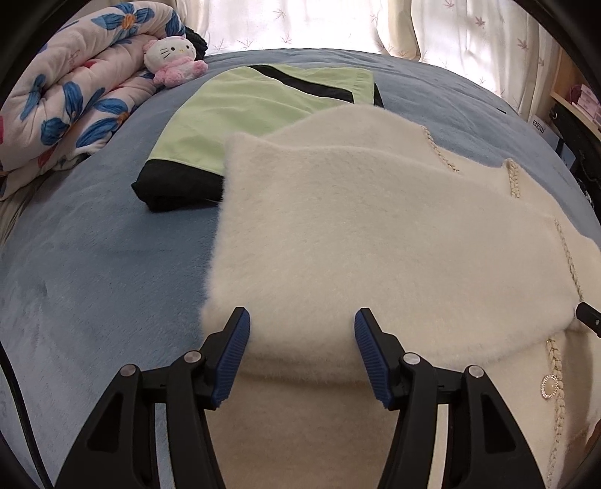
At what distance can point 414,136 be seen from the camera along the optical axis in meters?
0.193

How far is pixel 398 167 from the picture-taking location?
0.537ft

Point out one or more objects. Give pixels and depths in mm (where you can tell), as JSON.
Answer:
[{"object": "fluffy cream sweater", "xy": [375, 233], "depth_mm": 143}, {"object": "plush toy", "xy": [172, 56]}, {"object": "flowered quilt", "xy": [67, 98]}]

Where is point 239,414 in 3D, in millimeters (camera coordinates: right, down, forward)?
(-32, 82, 100)

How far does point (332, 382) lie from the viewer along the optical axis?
10.8 centimetres

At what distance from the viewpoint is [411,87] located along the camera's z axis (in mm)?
375

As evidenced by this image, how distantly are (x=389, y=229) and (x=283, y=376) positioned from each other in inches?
4.32

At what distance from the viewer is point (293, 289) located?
0.409ft

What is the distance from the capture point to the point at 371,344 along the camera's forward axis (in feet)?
0.292

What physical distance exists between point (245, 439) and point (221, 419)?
0.055ft

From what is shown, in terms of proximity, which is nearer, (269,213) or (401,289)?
(401,289)

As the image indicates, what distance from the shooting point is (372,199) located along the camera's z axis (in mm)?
153

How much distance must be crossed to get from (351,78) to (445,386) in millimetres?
363

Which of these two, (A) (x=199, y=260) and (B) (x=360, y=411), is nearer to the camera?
(B) (x=360, y=411)

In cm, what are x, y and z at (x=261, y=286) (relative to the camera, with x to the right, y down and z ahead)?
(-2.1, 1.5, 12.5)

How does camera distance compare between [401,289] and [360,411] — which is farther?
[401,289]

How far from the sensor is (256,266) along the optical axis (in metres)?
0.131

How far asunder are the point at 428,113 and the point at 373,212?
0.328 metres
